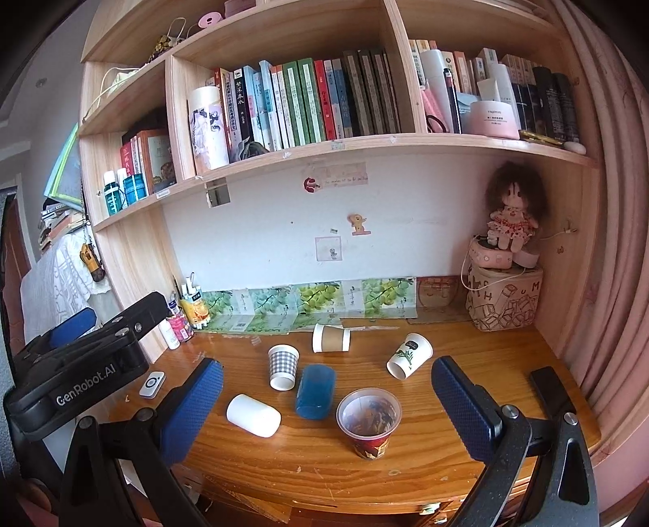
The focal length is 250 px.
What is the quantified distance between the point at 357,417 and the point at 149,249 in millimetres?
759

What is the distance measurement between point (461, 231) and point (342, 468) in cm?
62.1

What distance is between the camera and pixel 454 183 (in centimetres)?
54.5

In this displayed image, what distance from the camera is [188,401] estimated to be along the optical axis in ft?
0.265

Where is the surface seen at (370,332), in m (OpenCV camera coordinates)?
(0.113, 0.123, 0.658)

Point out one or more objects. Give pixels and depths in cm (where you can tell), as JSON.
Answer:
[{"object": "pink curtain", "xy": [609, 243]}, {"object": "doll", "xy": [511, 211], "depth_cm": 46.8}, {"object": "white remote", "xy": [152, 384], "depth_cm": 51.8}, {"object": "wooden desk", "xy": [479, 357], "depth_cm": 48.9}, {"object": "black phone", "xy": [550, 389]}, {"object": "printed bag", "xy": [503, 304], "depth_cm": 51.6}]

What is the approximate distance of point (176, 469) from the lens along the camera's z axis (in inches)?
12.48

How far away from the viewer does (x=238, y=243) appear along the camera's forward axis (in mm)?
720

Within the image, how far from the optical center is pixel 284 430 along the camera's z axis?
414 millimetres

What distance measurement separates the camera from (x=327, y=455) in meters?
0.355

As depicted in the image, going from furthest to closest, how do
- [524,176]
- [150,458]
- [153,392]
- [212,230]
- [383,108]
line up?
[212,230]
[153,392]
[524,176]
[383,108]
[150,458]

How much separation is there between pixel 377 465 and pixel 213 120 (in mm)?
643

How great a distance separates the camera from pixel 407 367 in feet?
1.521

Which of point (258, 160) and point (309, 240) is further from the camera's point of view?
point (309, 240)

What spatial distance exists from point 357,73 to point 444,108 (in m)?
0.194

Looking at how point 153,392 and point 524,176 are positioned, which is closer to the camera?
point 524,176

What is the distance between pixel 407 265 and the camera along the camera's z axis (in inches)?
26.33

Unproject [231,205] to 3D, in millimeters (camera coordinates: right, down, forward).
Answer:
(-285, -237, 668)
